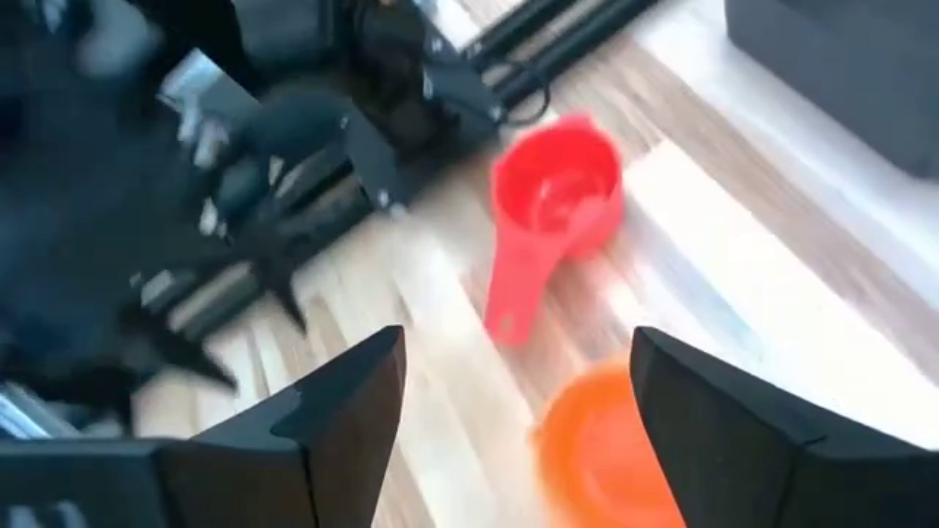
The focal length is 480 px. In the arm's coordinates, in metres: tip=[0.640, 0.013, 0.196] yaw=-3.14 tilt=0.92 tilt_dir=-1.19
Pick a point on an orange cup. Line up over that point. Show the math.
Orange cup: pixel (602, 439)
Where the gripper would land: (635, 439)
Error right in the picture ≈ -0.018 m
Error up in the picture ≈ 0.001 m
Picture right, in the arm's axes = (cos(yaw), sin(yaw)) = (cos(-3.14), sin(-3.14)) = (-1.000, -0.002)
Picture up, in the arm's axes = (-sin(yaw), cos(yaw)) = (0.002, -1.000)
Move = error right · picture right + error up · picture up = -0.018 · (-1.000, -0.002) + 0.001 · (0.002, -1.000) = (0.018, -0.001) m
New position = tip + move = (0.640, 0.013) + (0.018, -0.001) = (0.658, 0.012) m
Length of the move = √(0.018² + (-0.001)²) = 0.018 m
Lined up before the move (within 0.02 m)? 0.018 < 0.02, so yes
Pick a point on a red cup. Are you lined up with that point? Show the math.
Red cup: pixel (555, 185)
Where the gripper would land: (635, 439)
Error right in the picture ≈ -0.029 m
Error up in the picture ≈ 0.170 m
Picture right, in the arm's axes = (cos(yaw), sin(yaw)) = (cos(-3.14), sin(-3.14)) = (-1.000, -0.002)
Picture up, in the arm's axes = (-sin(yaw), cos(yaw)) = (0.002, -1.000)
Move = error right · picture right + error up · picture up = -0.029 · (-1.000, -0.002) + 0.170 · (0.002, -1.000) = (0.029, -0.170) m
New position = tip + move = (0.640, 0.013) + (0.029, -0.170) = (0.669, -0.157) m
Length of the move = √(0.029² + (-0.170)²) = 0.172 m
Lined up (within 0.02 m)? 0.172 ≥ 0.02, so no
